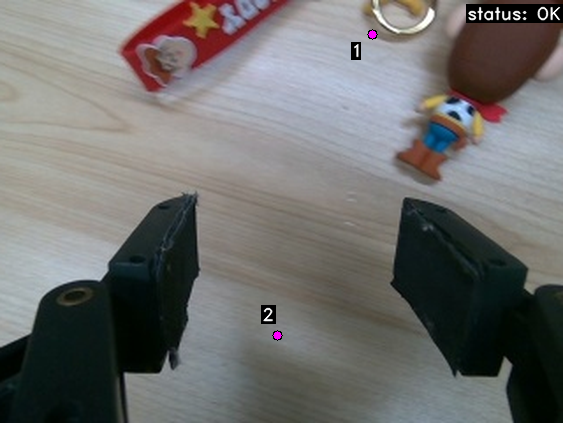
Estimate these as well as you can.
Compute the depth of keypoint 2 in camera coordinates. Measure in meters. It's 0.130 metres away.
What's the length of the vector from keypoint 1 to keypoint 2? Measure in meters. About 0.111 metres.
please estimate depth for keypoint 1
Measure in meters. It's about 0.138 metres away.
